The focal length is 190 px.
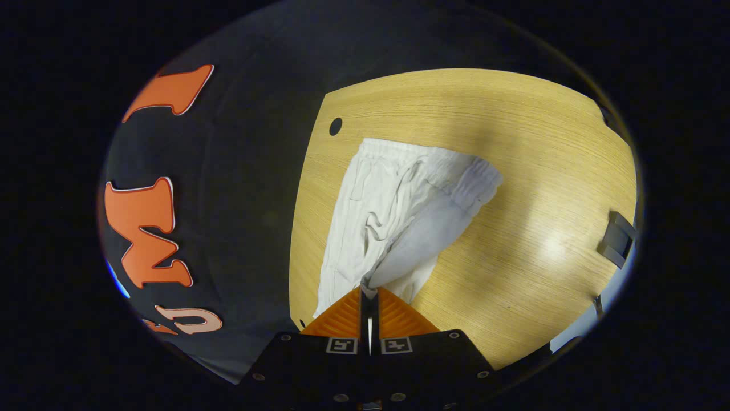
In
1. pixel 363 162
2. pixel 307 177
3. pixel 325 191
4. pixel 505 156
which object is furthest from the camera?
pixel 307 177

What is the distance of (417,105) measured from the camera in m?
0.27

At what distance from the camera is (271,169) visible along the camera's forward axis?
1.595 feet

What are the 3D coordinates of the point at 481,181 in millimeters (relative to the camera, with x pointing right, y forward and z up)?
(131, 177, 37)

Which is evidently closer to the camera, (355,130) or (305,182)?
(355,130)

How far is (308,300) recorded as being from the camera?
557mm

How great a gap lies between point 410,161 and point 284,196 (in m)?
0.45

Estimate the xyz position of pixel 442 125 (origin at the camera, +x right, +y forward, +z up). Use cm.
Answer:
(11.7, 23.6, 14.8)

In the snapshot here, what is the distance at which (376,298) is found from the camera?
0.390 feet

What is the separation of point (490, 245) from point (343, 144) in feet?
1.26

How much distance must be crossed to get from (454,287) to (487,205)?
136 mm

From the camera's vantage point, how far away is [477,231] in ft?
0.66

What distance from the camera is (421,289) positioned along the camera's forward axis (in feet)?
0.84

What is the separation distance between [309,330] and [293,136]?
571 mm

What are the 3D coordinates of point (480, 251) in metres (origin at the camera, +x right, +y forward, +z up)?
(0.147, 0.196, -0.060)

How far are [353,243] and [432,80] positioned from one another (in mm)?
393

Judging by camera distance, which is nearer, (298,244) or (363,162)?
(363,162)

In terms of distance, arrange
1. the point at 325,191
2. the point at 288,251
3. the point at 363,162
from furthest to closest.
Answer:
the point at 288,251, the point at 325,191, the point at 363,162

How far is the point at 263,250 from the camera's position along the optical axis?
55.8cm

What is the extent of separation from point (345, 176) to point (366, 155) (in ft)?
0.23

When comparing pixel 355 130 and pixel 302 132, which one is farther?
pixel 302 132

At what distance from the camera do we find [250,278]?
540mm

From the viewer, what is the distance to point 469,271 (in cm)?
20.4
